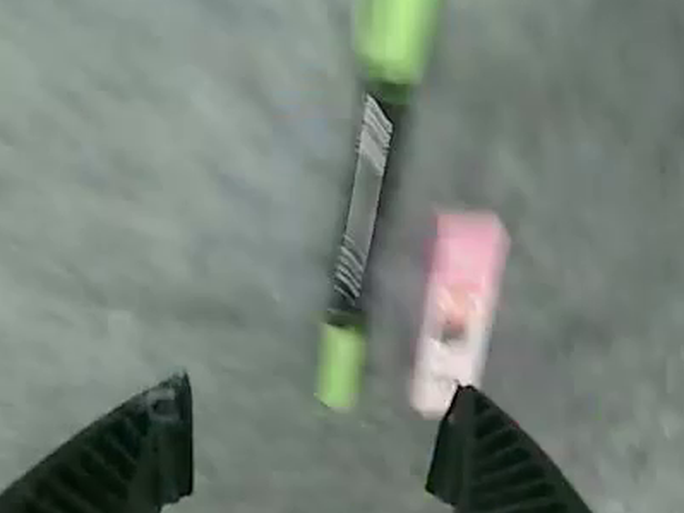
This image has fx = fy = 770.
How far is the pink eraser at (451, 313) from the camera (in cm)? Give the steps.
True span ≈ 1.9 cm
Edge pixels: (422, 309), (492, 320)
Span in the image = √((492 − 422)² + (320 − 309)²) = 71 px
Depth = focal length × true span ÷ span in the image = 770 × 1.9 ÷ 71 = 20.6 cm
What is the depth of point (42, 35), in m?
0.20
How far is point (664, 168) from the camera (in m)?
0.22
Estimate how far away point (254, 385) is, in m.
0.24
